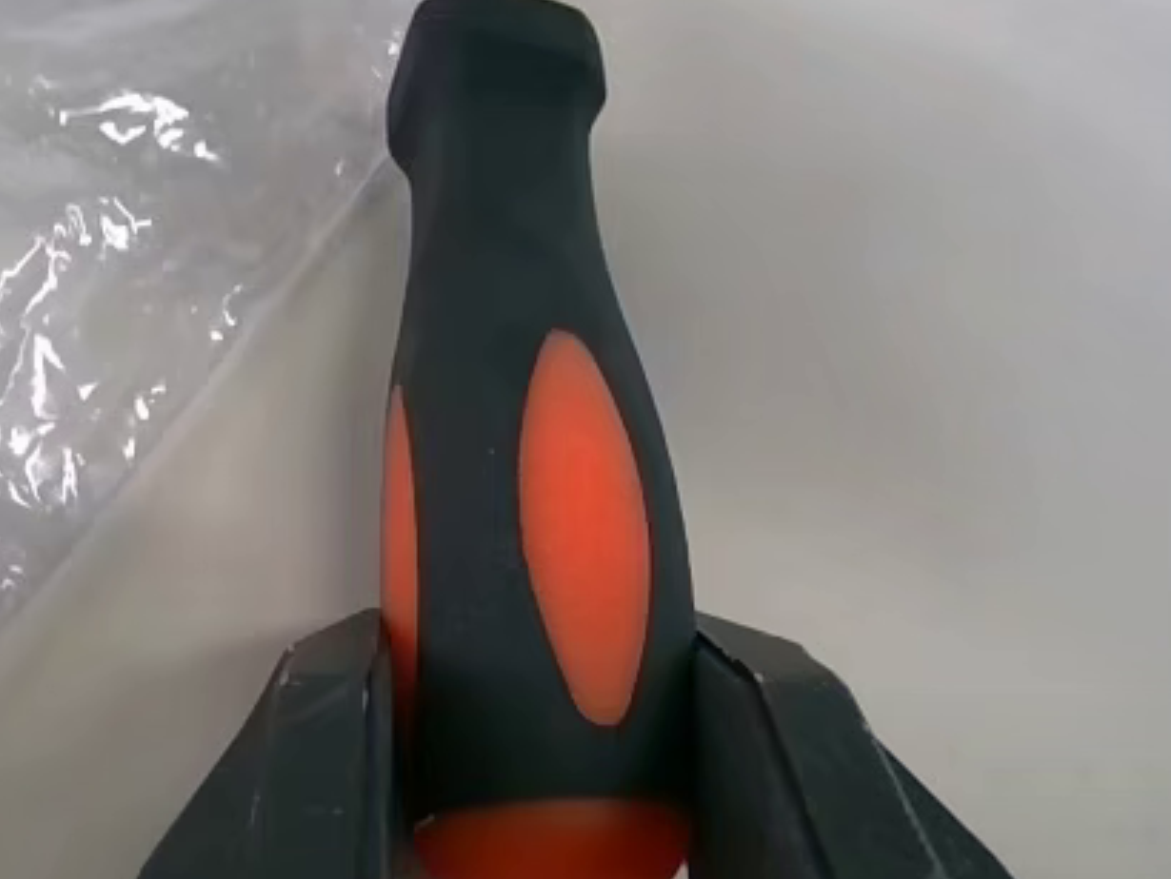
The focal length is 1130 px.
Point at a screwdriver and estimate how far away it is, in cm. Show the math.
Position in the image: (535, 560)
Opposite edges: (387, 431), (652, 408)
Apparent size = √((652 - 387)² + (431 - 408)²) = 266 px
Physical size ≈ 2.1 cm
Depth = focal length · physical size / apparent size = 1130 · 2.1 / 266 = 8.9 cm
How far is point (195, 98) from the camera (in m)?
0.119
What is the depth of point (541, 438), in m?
0.087
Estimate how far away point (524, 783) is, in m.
0.079
